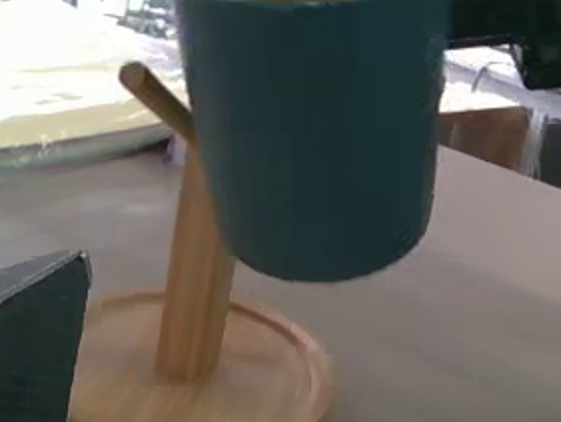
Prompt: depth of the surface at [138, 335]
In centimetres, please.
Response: 34.6 centimetres

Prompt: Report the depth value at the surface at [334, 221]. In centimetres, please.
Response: 22.8 centimetres

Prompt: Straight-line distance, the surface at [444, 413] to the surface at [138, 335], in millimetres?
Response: 140 millimetres

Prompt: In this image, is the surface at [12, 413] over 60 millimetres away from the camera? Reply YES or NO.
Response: YES

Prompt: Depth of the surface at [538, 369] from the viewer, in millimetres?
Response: 402 millimetres

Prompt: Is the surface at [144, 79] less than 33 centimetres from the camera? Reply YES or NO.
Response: YES

